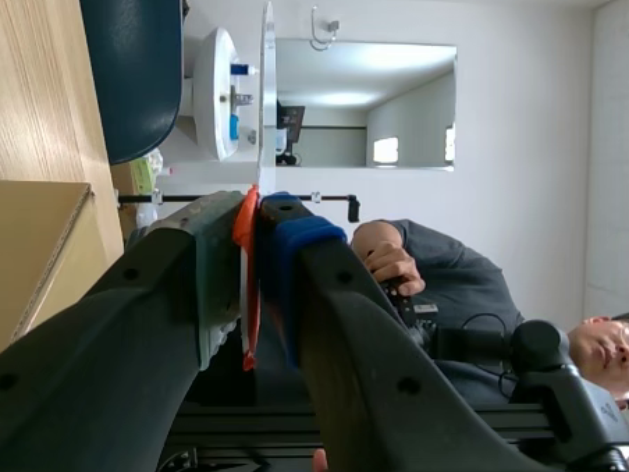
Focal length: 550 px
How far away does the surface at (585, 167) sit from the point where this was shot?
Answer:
around 2.80 m
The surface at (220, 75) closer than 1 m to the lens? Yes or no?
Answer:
no
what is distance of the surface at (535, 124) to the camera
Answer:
around 2.75 m
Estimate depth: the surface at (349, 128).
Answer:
around 2.94 m
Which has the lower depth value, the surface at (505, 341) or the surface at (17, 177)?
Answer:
the surface at (17, 177)
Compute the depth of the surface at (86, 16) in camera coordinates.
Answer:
around 0.49 m
